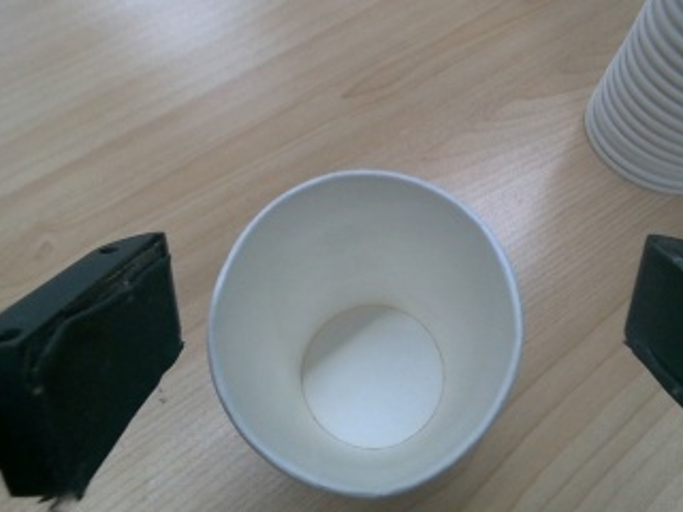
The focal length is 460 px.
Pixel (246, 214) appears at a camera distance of 21.2 cm.
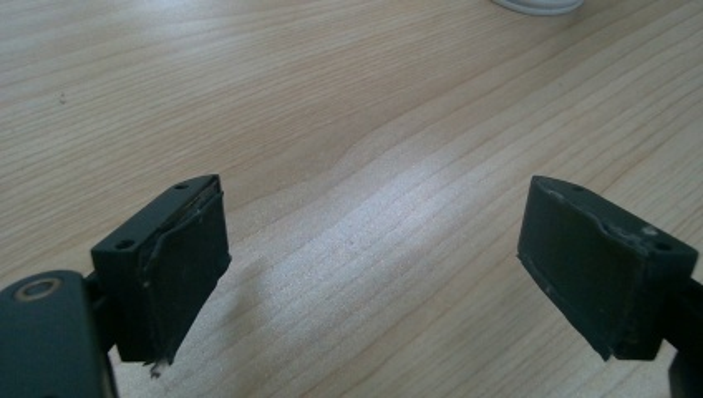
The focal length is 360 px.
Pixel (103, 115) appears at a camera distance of 14.7 cm.
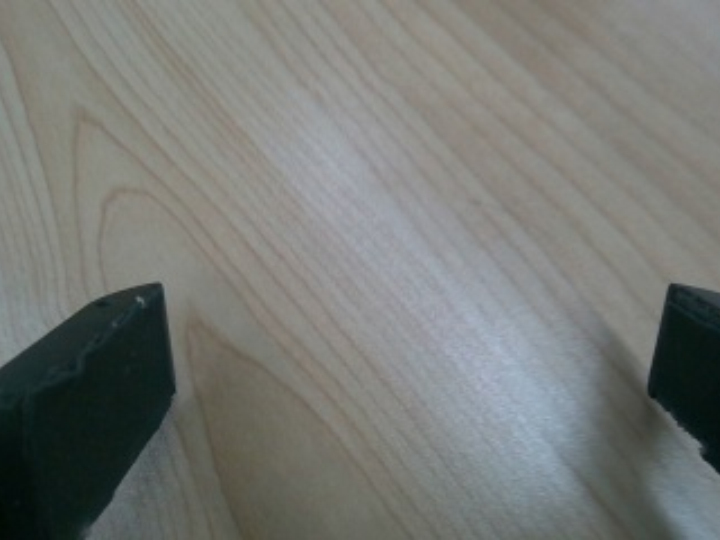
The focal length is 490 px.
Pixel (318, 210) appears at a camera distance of 11.9 cm.
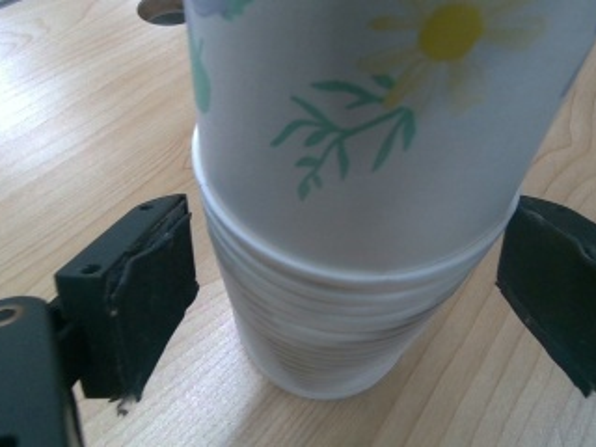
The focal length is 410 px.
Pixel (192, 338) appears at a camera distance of 17.1 cm.
